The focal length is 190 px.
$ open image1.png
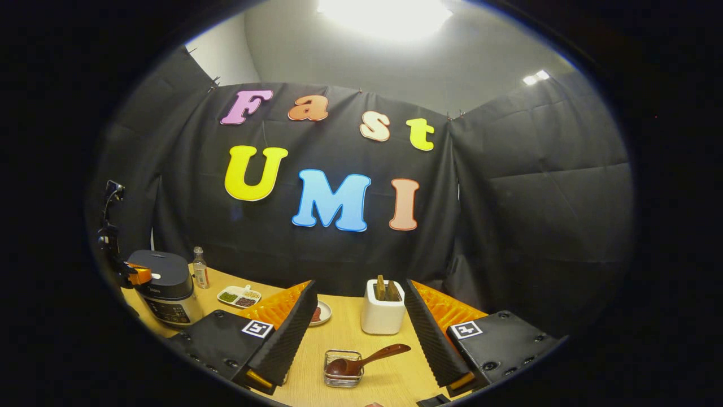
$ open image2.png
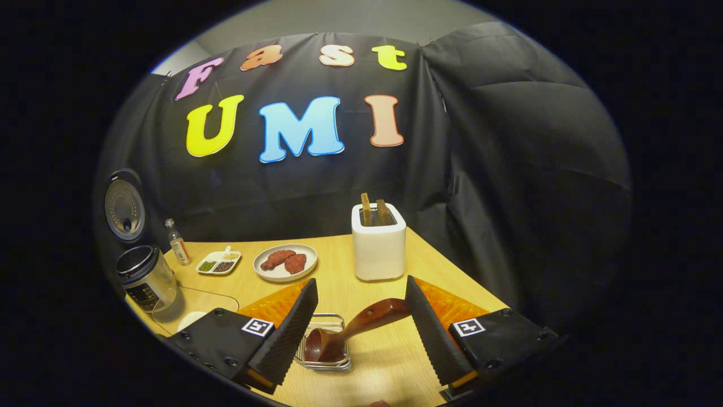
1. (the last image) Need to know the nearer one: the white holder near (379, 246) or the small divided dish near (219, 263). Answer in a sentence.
It's the white holder.
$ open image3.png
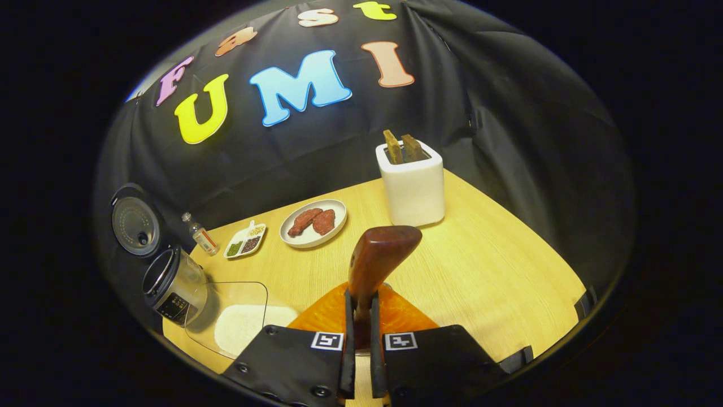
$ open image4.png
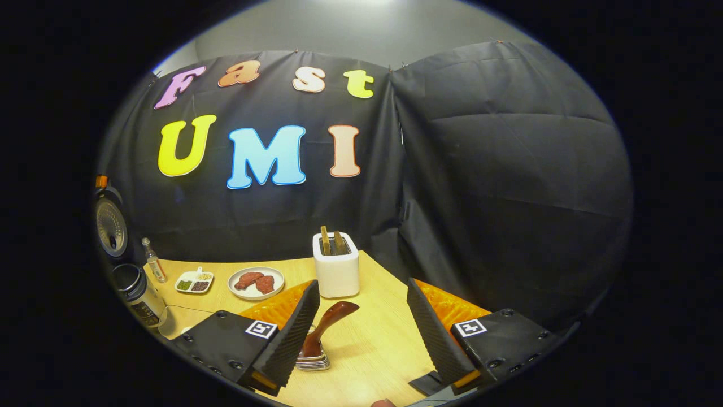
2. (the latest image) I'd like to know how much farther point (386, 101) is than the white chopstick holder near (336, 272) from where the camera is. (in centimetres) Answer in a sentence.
Depth difference is 53.0 cm.
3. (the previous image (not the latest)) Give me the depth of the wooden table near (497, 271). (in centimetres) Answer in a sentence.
It's 23.0 cm away.
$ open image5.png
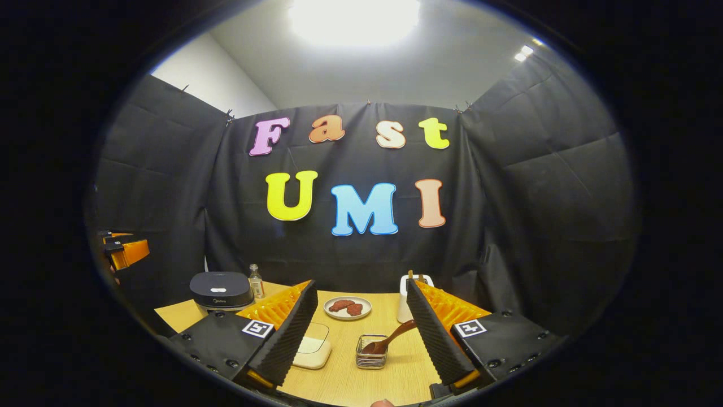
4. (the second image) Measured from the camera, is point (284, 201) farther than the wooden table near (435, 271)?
Yes
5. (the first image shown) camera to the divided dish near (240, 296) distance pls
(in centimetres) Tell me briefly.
About 52.3 cm.
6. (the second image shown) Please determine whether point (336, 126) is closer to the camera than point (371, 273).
No
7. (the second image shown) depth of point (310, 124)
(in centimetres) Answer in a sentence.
The depth is 67.1 cm.
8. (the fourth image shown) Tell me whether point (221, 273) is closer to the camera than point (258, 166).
Yes
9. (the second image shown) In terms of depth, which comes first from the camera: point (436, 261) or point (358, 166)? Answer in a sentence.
The closer one is point (436, 261).
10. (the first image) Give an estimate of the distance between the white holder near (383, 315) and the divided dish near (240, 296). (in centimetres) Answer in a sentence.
My estimate is 56.1 cm.
